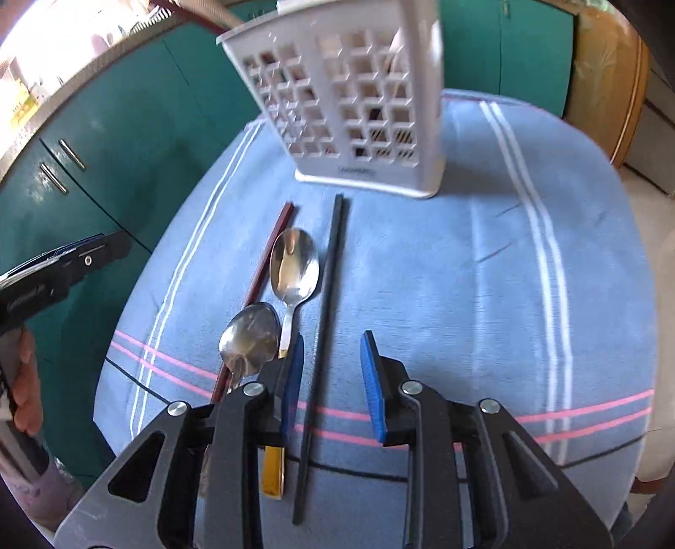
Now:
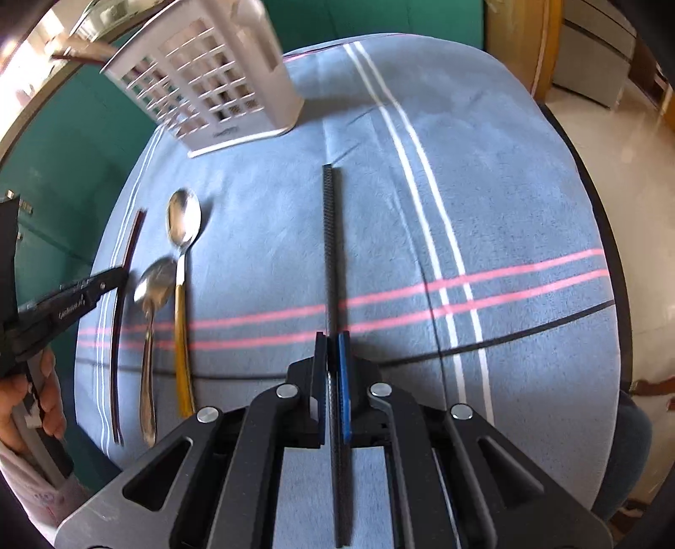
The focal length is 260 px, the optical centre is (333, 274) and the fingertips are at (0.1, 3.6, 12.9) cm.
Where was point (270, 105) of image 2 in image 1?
[423, 162]
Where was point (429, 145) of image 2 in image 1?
[568, 266]
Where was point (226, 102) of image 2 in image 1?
[376, 140]
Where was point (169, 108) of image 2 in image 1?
[296, 118]
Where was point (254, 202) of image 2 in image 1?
[390, 278]
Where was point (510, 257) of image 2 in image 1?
[600, 396]
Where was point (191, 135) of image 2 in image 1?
[312, 158]
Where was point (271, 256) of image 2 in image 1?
[408, 357]
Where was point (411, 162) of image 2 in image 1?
[551, 284]
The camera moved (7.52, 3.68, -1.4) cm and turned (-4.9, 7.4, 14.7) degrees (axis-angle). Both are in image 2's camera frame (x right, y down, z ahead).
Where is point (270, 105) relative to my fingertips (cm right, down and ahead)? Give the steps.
Same point in image 1: (423, 162)
Lens distortion: too large to triangulate
Depth by eye ≈ 18.3 cm
Right of the camera ≈ -5.4 cm
Down from the camera ≈ -14.3 cm
Offset = (right, down, depth) - fingertips = (-5.4, -14.3, 18.3) - (0.1, 3.6, 12.9) = (-5.5, -17.9, 5.4) cm
Between the fingers? no
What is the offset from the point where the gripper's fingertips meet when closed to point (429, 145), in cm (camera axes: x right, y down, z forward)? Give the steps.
Same point in image 1: (568, 266)
Lens distortion: too large to triangulate
Depth by eye ≈ 16.8 cm
Right of the camera ≈ 7.2 cm
Down from the camera ≈ -9.7 cm
Offset = (right, down, depth) - fingertips = (7.2, -9.7, 16.8) - (0.1, 3.6, 12.9) = (7.1, -13.3, 3.9) cm
Between the fingers? no
